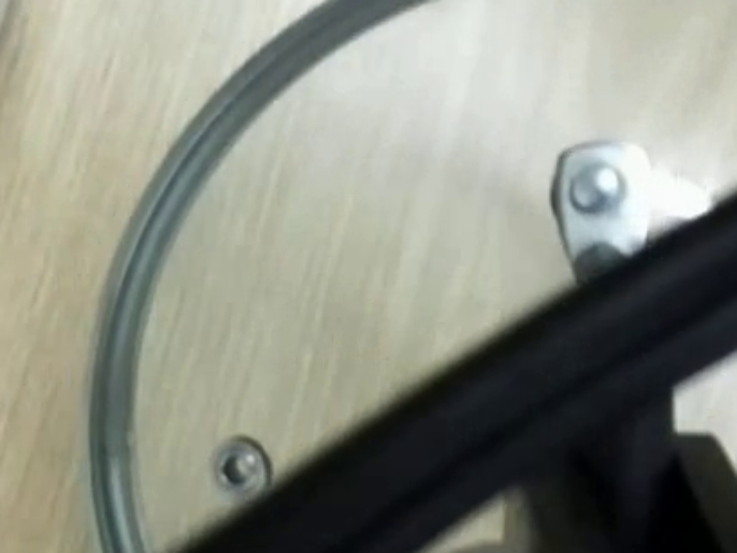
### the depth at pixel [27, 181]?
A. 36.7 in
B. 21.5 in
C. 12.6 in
C

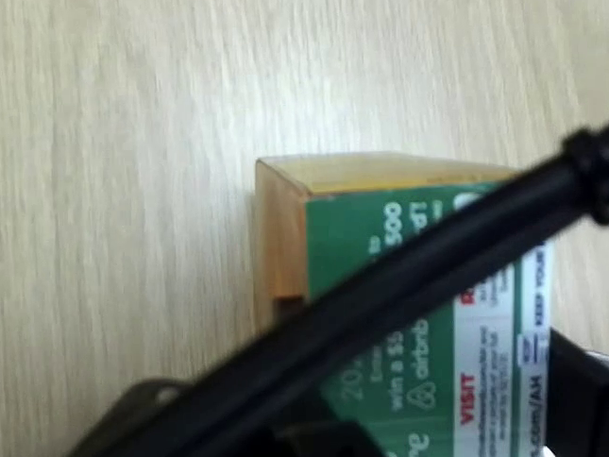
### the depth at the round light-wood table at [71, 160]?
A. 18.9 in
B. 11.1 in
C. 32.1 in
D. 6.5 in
B

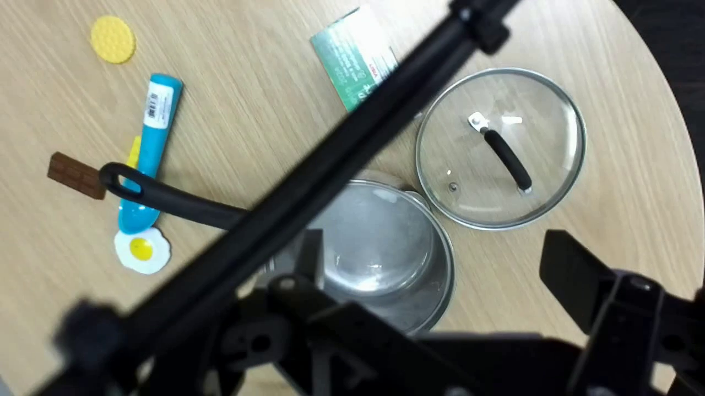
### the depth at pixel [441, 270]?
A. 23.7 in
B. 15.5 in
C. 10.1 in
B

